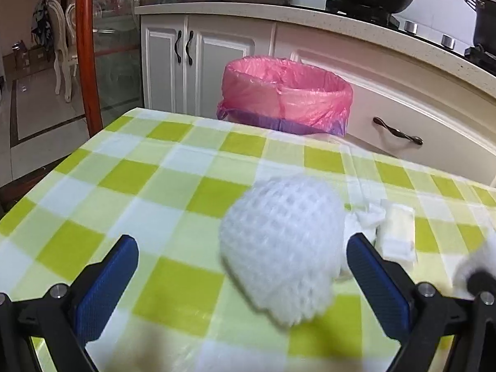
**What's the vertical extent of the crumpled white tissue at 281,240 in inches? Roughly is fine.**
It's 3 inches tall.

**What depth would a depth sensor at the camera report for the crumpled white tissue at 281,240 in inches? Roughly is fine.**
The camera is 5 inches from the crumpled white tissue at 281,240.

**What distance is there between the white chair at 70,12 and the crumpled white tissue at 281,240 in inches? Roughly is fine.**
It's about 142 inches.

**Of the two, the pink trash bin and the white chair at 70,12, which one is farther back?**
I'd go with the white chair.

